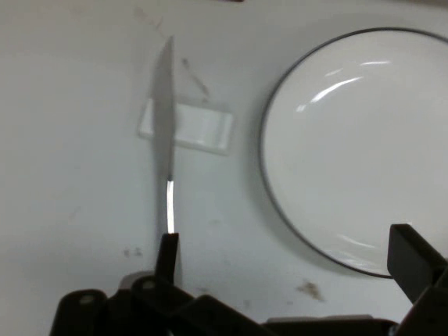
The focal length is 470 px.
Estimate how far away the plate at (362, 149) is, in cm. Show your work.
Physical span ≈ 17.4 cm
Opposite edges: (357, 31), (357, 270)
Span in pixels = 270 - 31 = 239 px
Depth = focal length · physical span / span in pixels = 470 · 17.4 / 239 = 34.2 cm
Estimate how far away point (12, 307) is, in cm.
37.8
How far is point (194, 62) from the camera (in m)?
0.404
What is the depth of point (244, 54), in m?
0.399
